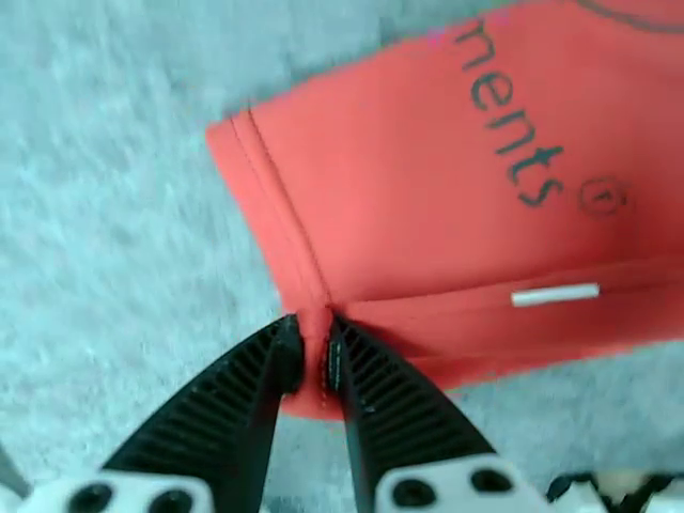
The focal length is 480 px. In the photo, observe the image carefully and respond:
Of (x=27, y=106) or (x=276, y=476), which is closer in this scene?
(x=27, y=106)

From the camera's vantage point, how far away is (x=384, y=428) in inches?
3.48

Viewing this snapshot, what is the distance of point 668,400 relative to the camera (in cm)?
23.7

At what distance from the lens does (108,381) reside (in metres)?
0.236

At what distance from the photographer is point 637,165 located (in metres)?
0.146

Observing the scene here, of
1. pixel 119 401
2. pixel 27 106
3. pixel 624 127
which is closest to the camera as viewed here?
pixel 624 127

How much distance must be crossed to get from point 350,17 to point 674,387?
0.740 ft

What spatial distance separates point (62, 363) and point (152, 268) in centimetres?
7.4

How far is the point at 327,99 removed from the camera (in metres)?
0.153

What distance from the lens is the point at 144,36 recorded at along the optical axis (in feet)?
0.536

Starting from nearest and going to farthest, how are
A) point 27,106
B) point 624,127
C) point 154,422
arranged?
point 154,422
point 624,127
point 27,106

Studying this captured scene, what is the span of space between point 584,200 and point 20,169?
0.198 metres

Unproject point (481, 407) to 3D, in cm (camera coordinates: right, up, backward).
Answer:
(7.5, -7.7, -24.1)

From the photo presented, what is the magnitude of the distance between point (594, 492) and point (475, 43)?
0.809 ft

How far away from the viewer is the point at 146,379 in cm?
23.5

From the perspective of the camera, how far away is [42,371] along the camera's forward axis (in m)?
0.233

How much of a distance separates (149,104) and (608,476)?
0.290m

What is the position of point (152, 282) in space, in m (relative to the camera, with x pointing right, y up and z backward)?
(-0.076, -0.014, -0.208)

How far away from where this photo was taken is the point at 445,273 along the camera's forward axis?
0.159 meters

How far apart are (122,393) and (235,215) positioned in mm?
116

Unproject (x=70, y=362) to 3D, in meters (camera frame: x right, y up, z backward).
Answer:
(-0.122, -0.053, -0.230)

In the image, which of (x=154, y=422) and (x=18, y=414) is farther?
(x=18, y=414)
